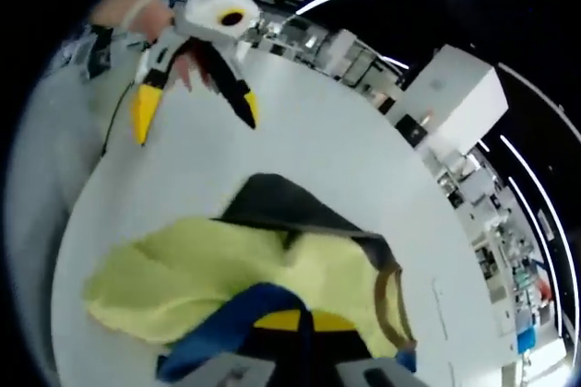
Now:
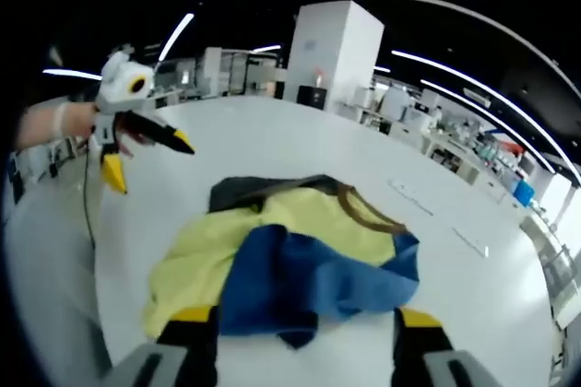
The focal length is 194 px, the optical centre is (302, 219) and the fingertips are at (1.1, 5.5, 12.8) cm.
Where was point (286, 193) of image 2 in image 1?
[330, 239]
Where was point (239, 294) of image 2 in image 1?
[190, 360]
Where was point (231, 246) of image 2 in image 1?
[220, 288]
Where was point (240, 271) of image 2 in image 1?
[210, 332]
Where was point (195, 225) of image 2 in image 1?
[195, 226]
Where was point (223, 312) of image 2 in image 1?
[162, 371]
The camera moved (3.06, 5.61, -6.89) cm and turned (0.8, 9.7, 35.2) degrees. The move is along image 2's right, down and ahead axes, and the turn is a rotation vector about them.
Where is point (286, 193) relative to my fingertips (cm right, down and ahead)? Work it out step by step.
Same point in image 1: (330, 239)
Lens distortion: small
With the camera's turn undone = (330, 239) rotated by (-0.8, -9.7, -35.2) degrees = (306, 231)
Parallax in y = 231 − 193 = 38 px
Pixels from centre = 231 − 219 = 12 px
Depth = (focal length × move down − pixels from centre × move ahead) / parallax = (194 × 5.61 − 12 × (-6.89)) / 38 = (1088.34 − (-82.68)) / 38 = 1171.02 / 38 = 30.8 cm
Right of the camera = (x − centre x) × depth / focal length = (286 − 302) × 30.8 / 194 = -2.5 cm
Down from the camera = (y − centre y) × depth / focal length = (193 − 219) × 30.8 / 194 = -4.1 cm
Offset = (right, down, depth) − fingertips = (-2.5, -4.1, 30.8) − (1.1, 5.5, 12.8) = (-3.6, -9.6, 18.0) cm
Between the fingers? no
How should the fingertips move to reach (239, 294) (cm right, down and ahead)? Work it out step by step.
Same point in image 1: (190, 360)
Lens distortion: too large to triangulate
Estimated depth ≈ 14.3 cm
Right of the camera ≈ -5.2 cm
Down from the camera ≈ 6.1 cm
Offset = (right, down, depth) − fingertips = (-5.2, 6.1, 14.3) − (1.1, 5.5, 12.8) = (-6.3, 0.6, 1.5) cm
Between the fingers? no
